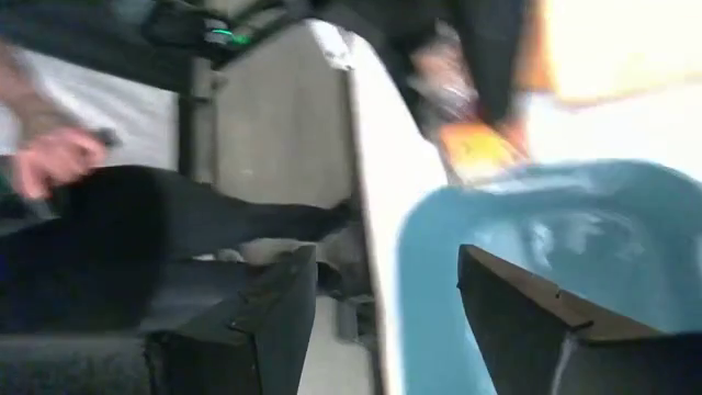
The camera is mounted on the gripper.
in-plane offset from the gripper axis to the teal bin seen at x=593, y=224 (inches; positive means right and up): 8, -3
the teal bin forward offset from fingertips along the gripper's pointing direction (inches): 7
